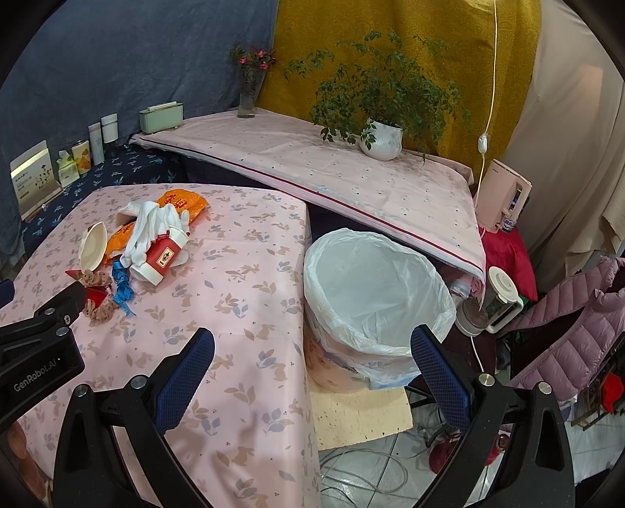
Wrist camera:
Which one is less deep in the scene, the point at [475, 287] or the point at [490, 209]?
The point at [475, 287].

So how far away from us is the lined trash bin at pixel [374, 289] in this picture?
Approx. 51.3 centimetres.

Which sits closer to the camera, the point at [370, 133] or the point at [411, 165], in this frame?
The point at [370, 133].

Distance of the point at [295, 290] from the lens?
Approx. 34.8 centimetres.

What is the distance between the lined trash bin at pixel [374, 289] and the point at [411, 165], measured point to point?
Approx. 59.9 centimetres.

